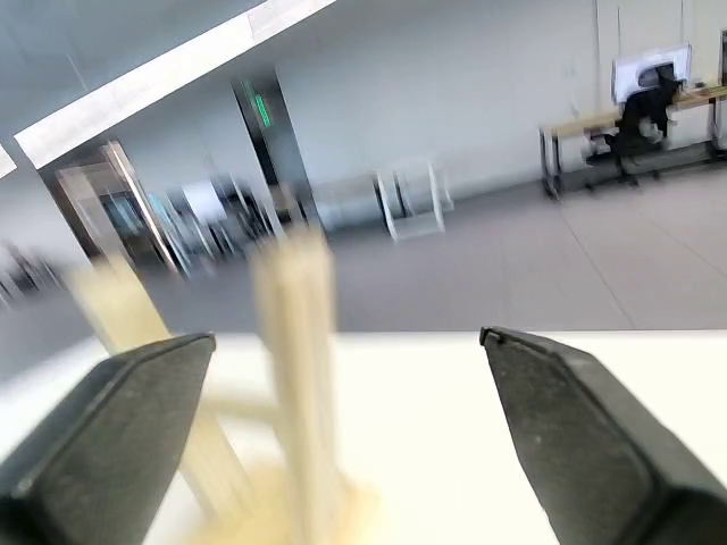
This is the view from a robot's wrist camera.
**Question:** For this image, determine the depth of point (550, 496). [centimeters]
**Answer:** 7.0 cm

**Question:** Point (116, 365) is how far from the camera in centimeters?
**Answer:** 6.9 cm

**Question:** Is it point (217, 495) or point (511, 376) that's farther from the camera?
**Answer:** point (217, 495)

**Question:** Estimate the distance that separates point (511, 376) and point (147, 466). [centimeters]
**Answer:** 8.2 cm

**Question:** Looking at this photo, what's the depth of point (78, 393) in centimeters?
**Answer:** 6.3 cm

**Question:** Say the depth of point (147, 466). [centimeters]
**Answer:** 6.8 cm

